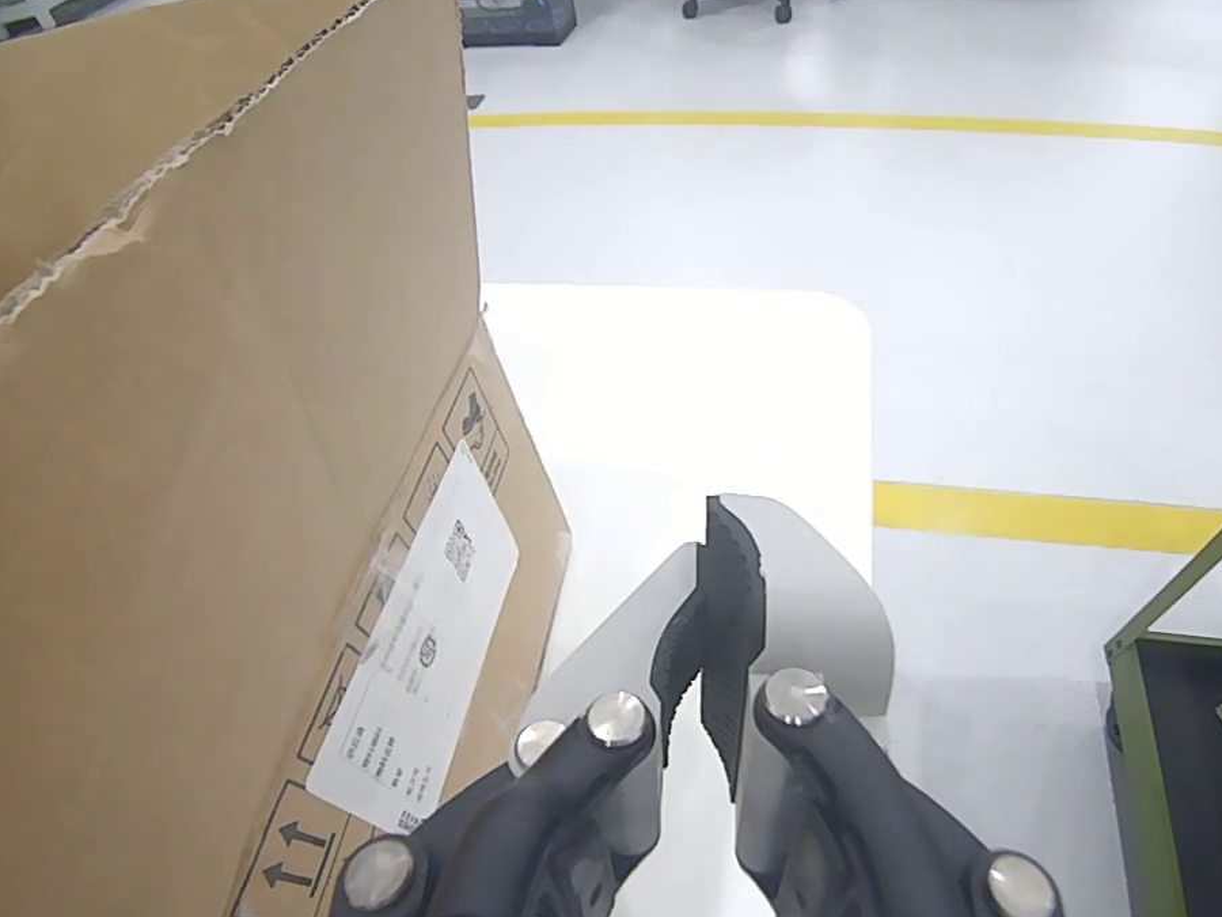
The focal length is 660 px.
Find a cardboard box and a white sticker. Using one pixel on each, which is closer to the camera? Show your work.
Cardboard box: pixel (209, 364), depth ≈ 10.2 cm
White sticker: pixel (390, 743), depth ≈ 21.4 cm
Depths: 10.2 < 21.4
Closer: cardboard box
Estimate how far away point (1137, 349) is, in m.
1.31
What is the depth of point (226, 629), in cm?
12.4
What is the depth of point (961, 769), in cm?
89.0
